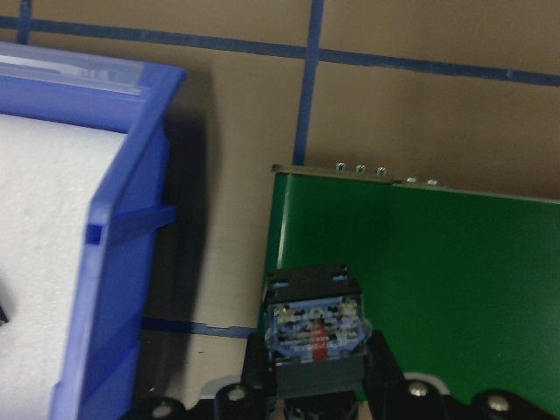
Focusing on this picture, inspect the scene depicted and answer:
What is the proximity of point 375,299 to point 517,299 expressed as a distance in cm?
9.7

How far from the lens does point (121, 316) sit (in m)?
0.287

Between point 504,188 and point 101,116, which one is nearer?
point 101,116

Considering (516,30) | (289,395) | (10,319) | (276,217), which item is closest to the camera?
(289,395)

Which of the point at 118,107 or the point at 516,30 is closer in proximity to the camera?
the point at 118,107

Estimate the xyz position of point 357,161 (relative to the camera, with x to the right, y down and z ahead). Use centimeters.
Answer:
(6.2, -4.2, 33.6)

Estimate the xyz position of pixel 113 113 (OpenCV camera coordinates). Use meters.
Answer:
(-0.117, -0.068, 0.281)

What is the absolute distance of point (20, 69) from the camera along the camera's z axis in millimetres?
268

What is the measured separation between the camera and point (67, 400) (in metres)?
0.220

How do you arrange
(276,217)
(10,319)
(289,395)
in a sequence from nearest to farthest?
(289,395), (276,217), (10,319)

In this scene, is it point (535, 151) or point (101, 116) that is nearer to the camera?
point (101, 116)

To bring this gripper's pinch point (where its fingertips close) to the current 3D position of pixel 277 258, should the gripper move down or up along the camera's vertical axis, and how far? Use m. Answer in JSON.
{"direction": "up", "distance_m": 0.026}

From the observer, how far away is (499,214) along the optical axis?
10.65 inches

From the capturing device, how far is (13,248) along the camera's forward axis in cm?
30.9

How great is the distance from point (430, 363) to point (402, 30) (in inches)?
10.13

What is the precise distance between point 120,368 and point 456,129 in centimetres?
32.3

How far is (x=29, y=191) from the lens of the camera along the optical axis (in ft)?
1.007

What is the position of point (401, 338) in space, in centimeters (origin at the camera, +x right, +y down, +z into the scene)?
(8.0, 8.5, 27.4)

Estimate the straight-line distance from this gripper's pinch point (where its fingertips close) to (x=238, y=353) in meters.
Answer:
0.201

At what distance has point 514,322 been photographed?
275 millimetres

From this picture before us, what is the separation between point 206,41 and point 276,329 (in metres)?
0.266

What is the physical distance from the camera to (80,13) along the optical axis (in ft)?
1.069

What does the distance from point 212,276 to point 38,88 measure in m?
0.185

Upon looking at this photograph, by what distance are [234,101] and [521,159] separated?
9.55 inches

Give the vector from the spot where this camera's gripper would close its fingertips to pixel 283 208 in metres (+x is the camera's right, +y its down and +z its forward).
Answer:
(-0.011, -0.059, 0.108)

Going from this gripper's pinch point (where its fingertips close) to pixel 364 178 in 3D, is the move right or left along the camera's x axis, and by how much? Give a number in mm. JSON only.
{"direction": "right", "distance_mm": 42}

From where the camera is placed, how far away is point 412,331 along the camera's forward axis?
0.898ft
